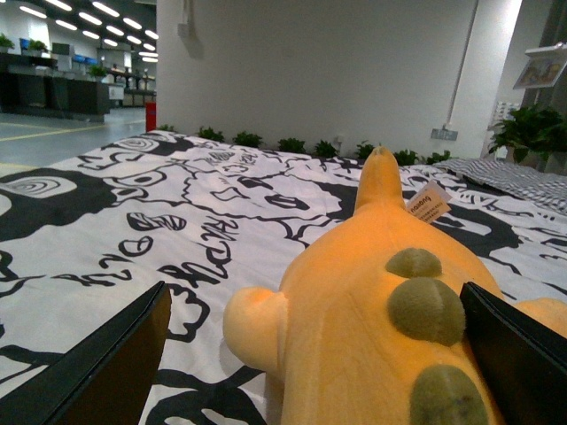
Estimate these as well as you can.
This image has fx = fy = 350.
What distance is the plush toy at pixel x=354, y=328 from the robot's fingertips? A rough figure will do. 22 millimeters
